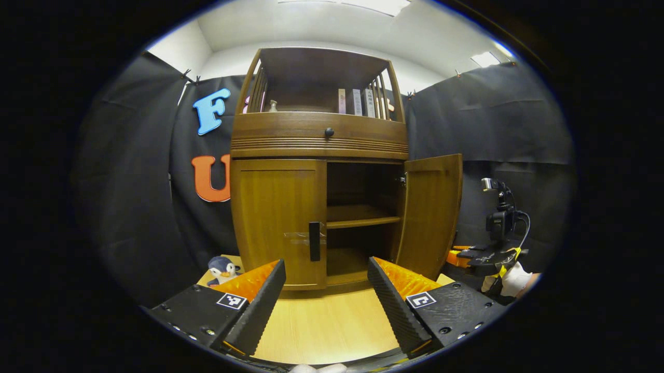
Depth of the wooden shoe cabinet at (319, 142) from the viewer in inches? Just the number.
16.2
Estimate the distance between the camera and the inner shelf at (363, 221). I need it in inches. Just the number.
18.9
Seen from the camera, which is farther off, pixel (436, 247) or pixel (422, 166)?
pixel (422, 166)
